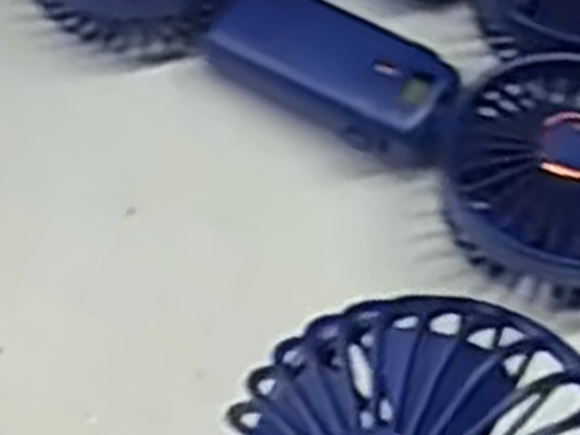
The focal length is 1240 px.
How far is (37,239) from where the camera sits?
43.7cm

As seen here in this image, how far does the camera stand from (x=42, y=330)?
0.420 meters

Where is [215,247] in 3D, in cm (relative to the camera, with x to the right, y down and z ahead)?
(-2.7, 1.1, 44.1)

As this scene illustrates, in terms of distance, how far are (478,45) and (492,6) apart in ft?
0.081

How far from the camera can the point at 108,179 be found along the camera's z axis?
45.2 centimetres

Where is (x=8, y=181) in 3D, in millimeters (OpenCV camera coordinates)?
(-102, -13, 450)

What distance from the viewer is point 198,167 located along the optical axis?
18.02 inches

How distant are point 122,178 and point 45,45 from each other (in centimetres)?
6.8

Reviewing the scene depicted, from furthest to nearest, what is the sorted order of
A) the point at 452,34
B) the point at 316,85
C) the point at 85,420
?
1. the point at 452,34
2. the point at 316,85
3. the point at 85,420

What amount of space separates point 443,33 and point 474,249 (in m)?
0.107

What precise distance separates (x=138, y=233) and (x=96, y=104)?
0.060m

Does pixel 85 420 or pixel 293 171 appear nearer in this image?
pixel 85 420

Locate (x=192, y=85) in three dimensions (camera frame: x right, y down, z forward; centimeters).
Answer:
(-3.8, -5.1, 47.8)

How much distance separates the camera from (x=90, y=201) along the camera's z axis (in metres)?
0.446

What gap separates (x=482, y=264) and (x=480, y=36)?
0.107 metres

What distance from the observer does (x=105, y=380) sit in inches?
16.22

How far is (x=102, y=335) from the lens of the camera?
16.55 inches

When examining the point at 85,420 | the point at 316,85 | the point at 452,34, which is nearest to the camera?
the point at 85,420

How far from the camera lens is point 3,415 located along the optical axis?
15.90 inches

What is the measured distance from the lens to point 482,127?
45.0cm

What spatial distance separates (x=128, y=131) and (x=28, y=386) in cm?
10.7
